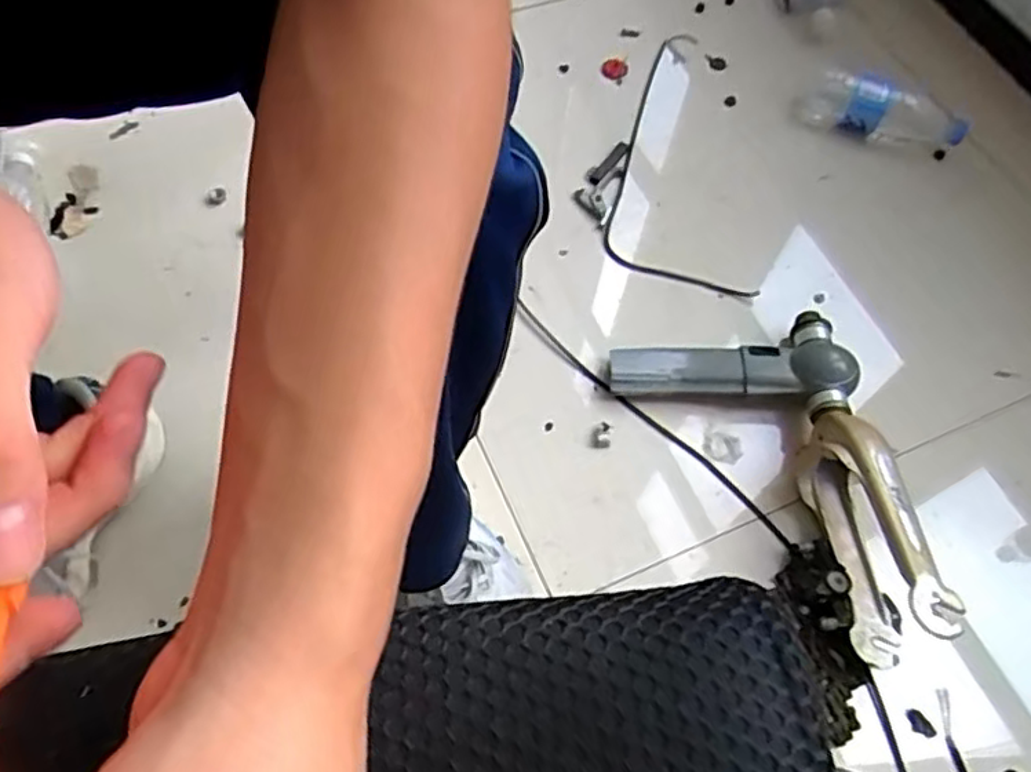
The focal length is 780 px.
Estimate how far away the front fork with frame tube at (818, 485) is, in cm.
78.2
